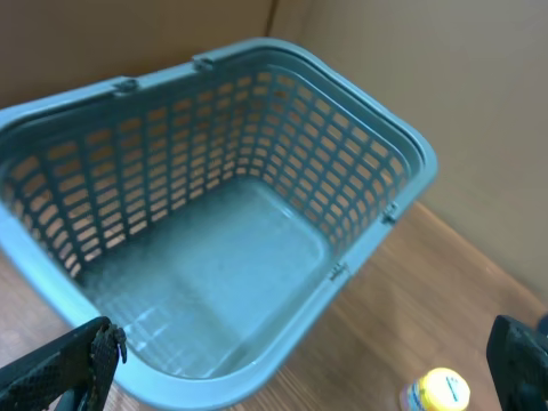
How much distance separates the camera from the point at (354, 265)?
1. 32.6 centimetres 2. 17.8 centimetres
1

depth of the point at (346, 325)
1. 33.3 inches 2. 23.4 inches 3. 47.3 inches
2

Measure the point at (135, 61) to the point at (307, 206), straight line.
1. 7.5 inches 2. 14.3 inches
2

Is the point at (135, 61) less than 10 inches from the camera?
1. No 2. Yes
1

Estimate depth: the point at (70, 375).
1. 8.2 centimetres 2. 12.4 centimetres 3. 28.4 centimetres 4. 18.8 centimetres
1

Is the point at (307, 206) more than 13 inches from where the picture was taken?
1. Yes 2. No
1

